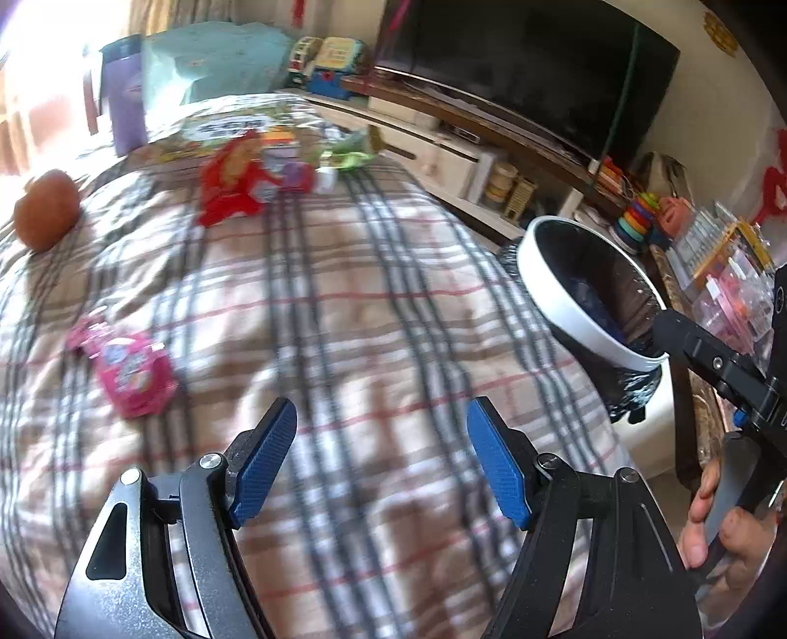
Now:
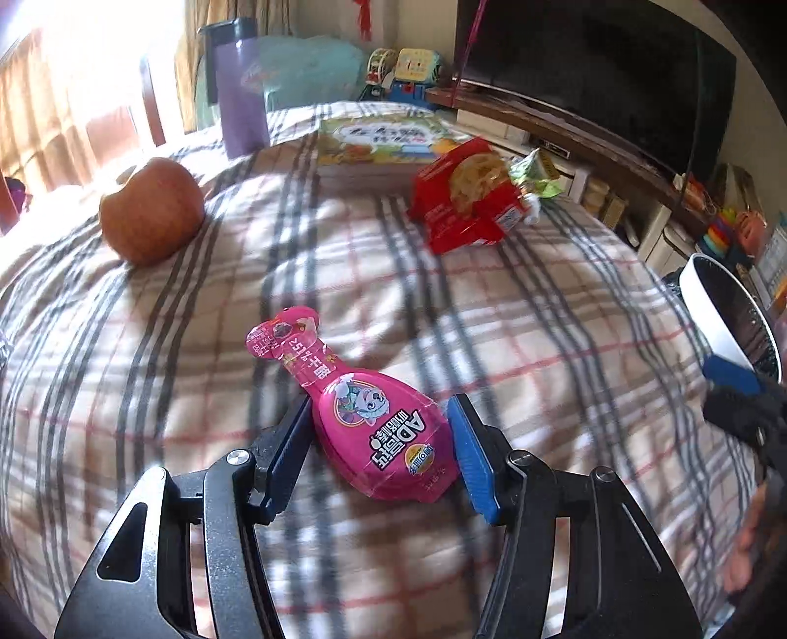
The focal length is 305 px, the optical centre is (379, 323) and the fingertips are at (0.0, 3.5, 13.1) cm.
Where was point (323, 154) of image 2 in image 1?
[166, 152]
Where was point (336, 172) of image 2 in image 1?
[166, 168]
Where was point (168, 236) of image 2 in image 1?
[52, 229]
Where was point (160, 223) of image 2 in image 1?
[47, 220]
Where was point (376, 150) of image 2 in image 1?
[207, 144]
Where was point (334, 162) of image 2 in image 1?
[168, 159]
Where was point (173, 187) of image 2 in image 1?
[56, 192]
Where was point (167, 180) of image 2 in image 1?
[52, 188]
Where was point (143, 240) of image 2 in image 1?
[37, 233]
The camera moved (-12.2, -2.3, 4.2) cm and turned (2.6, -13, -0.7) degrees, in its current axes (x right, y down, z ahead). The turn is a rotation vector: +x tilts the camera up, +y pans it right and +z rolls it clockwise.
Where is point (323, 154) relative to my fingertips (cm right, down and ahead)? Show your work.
Match in image 1: (166, 152)
Lens distortion: too large to triangulate
Estimated depth ≈ 24.0 cm
Right of the camera ≈ -5.0 cm
Down from the camera ≈ -15.2 cm
Offset = (right, down, depth) − fingertips = (-5.0, -15.2, 24.0) − (0.0, 3.5, 13.1) = (-5.0, -18.7, 10.9) cm
Between the fingers? no
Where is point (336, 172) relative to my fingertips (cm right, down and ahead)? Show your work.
Match in image 1: (166, 168)
Lens distortion: too large to triangulate
Estimated depth ≈ 22.9 cm
Right of the camera ≈ -3.6 cm
Down from the camera ≈ -12.5 cm
Offset = (right, down, depth) − fingertips = (-3.6, -12.5, 22.9) − (0.0, 3.5, 13.1) = (-3.6, -16.0, 9.8) cm
Between the fingers? no
